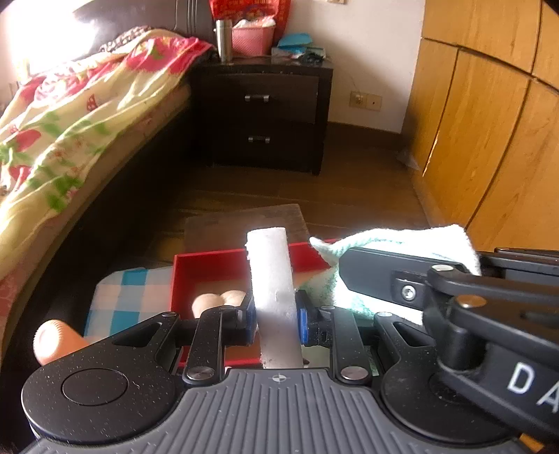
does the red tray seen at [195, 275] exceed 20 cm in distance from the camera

yep

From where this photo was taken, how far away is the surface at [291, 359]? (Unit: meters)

Maybe 0.10 m.

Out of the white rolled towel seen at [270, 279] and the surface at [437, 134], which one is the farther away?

The surface at [437, 134] sits farther back.

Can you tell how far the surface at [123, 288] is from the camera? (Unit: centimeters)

It's 43 cm away.

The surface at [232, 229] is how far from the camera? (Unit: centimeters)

It's 56 cm away.

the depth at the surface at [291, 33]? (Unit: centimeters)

It's 99 cm away.

